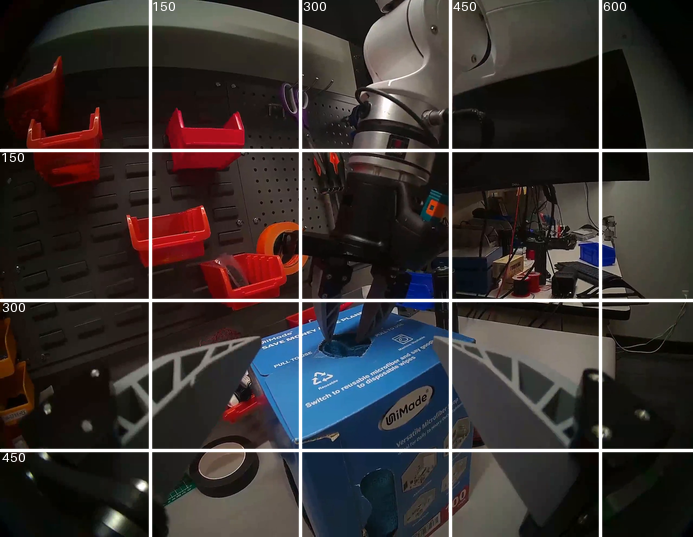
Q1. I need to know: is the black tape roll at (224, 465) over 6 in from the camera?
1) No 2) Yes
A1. 2

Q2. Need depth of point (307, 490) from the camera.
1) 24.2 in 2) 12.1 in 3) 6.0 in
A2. 3

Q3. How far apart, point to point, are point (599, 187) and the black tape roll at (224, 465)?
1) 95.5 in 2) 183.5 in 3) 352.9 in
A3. 1

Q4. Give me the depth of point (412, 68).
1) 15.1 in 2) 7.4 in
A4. 2

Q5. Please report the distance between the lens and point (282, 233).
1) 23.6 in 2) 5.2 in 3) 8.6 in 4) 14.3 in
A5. 1

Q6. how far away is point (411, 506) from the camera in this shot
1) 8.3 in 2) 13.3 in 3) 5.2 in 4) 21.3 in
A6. 1

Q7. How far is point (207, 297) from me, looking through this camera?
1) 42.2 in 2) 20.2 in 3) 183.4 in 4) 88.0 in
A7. 2

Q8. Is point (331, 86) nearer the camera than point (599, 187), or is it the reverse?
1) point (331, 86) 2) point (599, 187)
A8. 1

